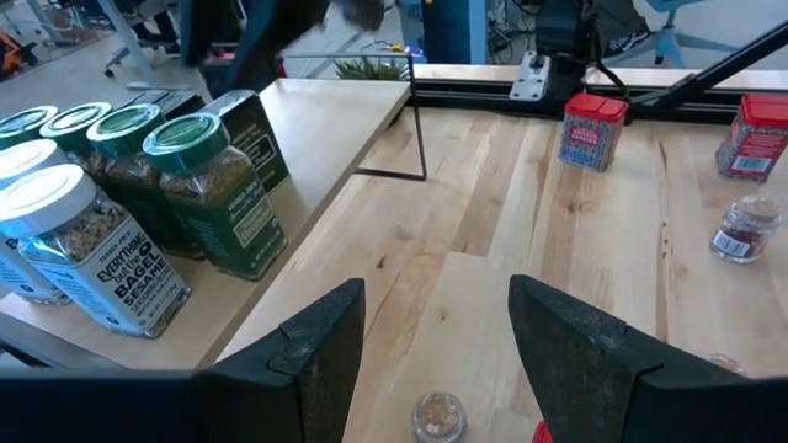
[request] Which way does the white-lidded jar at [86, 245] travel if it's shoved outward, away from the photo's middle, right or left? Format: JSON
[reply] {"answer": "left"}
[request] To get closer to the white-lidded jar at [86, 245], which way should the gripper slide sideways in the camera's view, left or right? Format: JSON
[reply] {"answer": "left"}
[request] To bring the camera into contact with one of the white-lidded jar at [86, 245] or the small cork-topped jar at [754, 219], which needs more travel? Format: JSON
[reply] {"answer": "the small cork-topped jar"}
